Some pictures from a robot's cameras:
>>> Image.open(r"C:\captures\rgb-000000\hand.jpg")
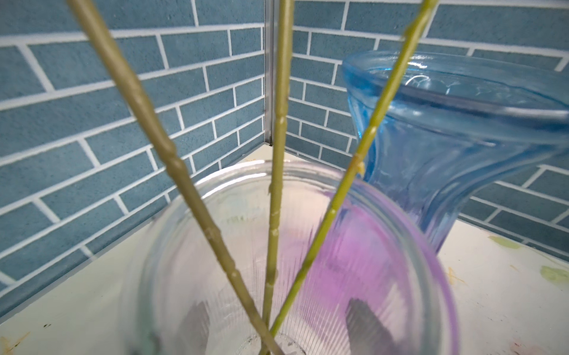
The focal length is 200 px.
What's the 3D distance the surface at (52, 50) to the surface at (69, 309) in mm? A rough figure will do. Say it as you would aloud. two hundred forty-eight millimetres
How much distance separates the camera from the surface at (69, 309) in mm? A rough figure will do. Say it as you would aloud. two hundred nineteen millimetres
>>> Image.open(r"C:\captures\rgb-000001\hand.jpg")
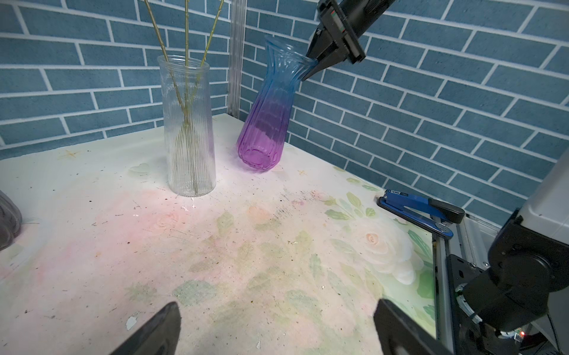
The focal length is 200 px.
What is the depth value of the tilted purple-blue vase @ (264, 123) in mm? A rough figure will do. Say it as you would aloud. three hundred ninety-nine millimetres
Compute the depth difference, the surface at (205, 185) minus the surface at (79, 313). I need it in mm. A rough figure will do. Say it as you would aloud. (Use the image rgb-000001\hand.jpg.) one hundred seventy-one millimetres
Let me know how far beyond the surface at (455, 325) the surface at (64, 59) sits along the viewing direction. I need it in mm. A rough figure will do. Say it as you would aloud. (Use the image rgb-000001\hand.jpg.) one hundred seven millimetres
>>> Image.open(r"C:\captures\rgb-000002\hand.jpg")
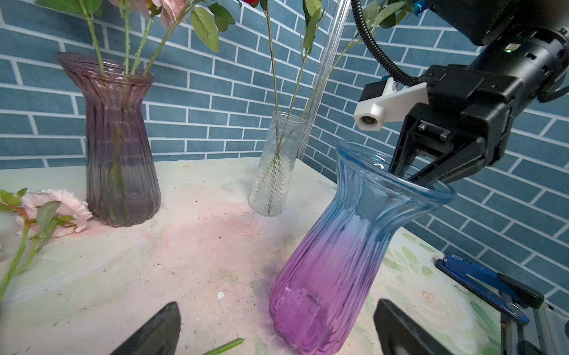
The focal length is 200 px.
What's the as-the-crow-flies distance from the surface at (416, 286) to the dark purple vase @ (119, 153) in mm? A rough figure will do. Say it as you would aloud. five hundred sixty-five millimetres
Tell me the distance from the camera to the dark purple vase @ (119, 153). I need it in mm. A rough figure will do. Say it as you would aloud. two hundred eighty-nine millimetres
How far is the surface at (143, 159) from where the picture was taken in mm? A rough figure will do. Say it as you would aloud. three hundred fifteen millimetres
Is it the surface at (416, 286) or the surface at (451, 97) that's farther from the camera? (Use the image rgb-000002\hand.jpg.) the surface at (416, 286)
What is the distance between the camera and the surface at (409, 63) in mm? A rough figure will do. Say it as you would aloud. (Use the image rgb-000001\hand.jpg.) four hundred sixty-seven millimetres
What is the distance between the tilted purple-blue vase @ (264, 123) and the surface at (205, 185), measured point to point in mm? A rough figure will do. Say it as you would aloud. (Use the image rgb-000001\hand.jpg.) one hundred sixty-four millimetres
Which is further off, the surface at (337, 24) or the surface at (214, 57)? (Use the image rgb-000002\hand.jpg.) the surface at (337, 24)
